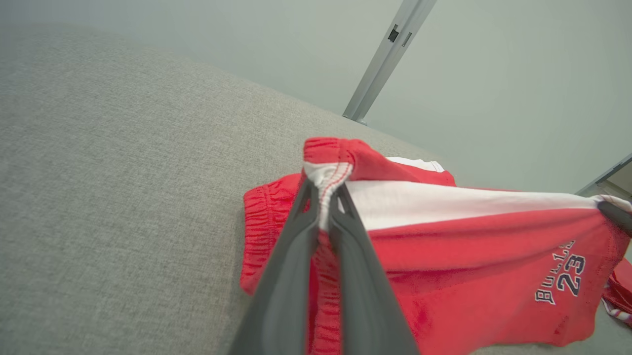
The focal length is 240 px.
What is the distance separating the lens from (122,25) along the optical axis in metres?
0.510

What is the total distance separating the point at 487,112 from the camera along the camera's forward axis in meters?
0.689

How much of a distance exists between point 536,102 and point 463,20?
0.349m

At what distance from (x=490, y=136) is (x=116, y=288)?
0.903m

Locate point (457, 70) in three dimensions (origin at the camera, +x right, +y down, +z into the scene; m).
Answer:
(0.360, -0.265, 0.618)

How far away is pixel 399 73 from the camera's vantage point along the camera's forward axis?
0.621 m

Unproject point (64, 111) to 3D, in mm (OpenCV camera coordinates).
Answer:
(-190, -46, 170)

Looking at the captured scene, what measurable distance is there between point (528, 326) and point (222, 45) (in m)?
0.680

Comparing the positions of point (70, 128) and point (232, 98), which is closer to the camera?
point (70, 128)

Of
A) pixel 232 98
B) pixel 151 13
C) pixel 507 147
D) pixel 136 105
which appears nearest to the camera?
pixel 136 105

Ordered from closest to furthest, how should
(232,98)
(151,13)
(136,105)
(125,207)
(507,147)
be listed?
(125,207) → (136,105) → (232,98) → (151,13) → (507,147)

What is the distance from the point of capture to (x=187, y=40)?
1.774 ft

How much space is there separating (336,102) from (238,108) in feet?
1.417

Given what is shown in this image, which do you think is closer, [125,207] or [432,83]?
[125,207]

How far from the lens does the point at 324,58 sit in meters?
0.583

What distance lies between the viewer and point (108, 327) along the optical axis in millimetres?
103

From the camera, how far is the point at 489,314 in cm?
16.2

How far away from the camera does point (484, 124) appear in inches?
28.07

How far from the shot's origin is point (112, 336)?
102 millimetres

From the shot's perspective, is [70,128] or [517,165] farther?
[517,165]

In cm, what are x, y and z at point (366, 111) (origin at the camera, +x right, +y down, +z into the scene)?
(13.6, -16.9, 67.8)

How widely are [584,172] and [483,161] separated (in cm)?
40.4

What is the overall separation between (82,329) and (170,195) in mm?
80
